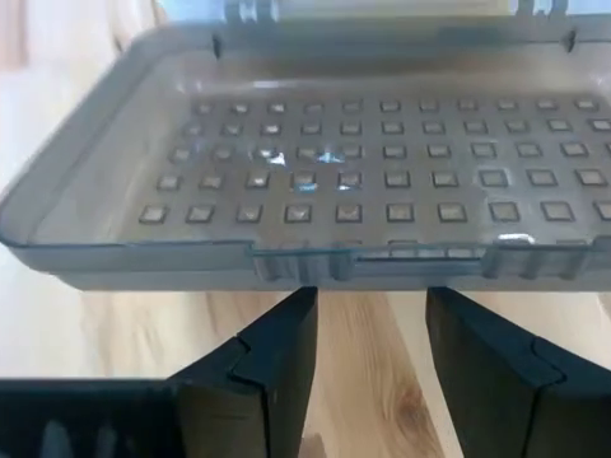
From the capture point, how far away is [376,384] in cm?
17.0

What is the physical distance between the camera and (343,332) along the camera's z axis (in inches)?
7.08

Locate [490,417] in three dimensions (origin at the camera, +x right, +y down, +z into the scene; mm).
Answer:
(32, 33, 68)

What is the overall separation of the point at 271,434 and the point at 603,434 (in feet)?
0.144

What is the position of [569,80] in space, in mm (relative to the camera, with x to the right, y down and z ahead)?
(129, -72, 190)

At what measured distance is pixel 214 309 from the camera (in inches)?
7.42

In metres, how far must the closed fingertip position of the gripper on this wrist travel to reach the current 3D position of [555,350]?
0.049

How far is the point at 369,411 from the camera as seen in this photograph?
0.544 feet

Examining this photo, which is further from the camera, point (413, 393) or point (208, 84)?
point (208, 84)

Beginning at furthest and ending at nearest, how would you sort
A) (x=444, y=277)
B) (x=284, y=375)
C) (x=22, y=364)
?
(x=22, y=364) > (x=444, y=277) > (x=284, y=375)

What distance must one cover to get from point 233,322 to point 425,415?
9.0 centimetres

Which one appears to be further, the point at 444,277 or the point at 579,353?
the point at 579,353

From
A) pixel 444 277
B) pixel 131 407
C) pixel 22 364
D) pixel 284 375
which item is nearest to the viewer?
pixel 131 407

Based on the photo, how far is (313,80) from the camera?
0.211 metres

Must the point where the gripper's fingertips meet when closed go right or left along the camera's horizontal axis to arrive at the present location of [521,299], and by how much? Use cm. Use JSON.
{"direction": "right", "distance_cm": 7.8}

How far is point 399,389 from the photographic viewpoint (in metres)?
0.168

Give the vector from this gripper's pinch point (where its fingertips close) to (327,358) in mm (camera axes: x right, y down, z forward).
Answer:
(-9, 35, 68)

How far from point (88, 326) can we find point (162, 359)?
0.126 feet

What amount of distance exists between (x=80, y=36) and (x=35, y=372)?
0.204 meters

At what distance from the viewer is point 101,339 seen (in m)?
0.186

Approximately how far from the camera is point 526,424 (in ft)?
0.188

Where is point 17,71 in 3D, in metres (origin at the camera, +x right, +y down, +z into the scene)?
(-0.173, -0.095, 0.261)

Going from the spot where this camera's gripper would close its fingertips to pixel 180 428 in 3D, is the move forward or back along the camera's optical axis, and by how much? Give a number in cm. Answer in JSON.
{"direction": "back", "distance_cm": 7.2}

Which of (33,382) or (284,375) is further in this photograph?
(284,375)

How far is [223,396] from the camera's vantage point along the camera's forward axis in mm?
44

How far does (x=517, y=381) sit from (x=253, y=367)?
0.040m
